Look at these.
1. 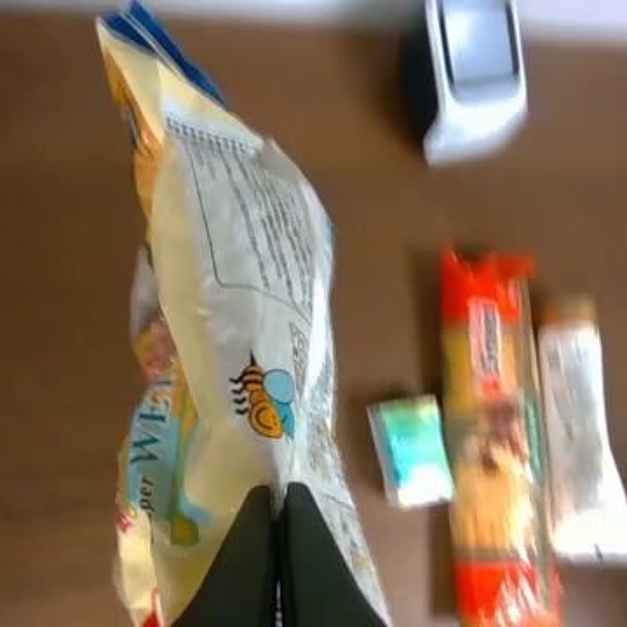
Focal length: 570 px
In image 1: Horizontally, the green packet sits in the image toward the right.
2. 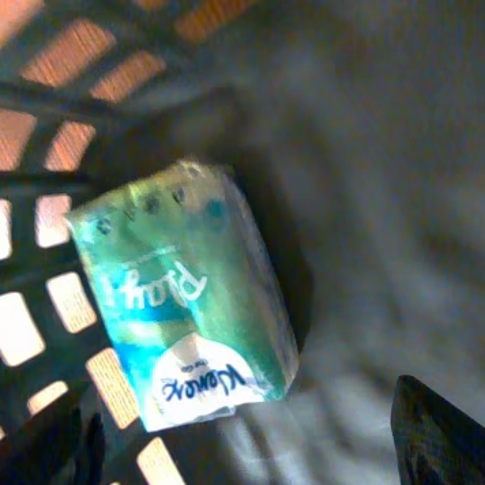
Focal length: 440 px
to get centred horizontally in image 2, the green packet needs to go right.
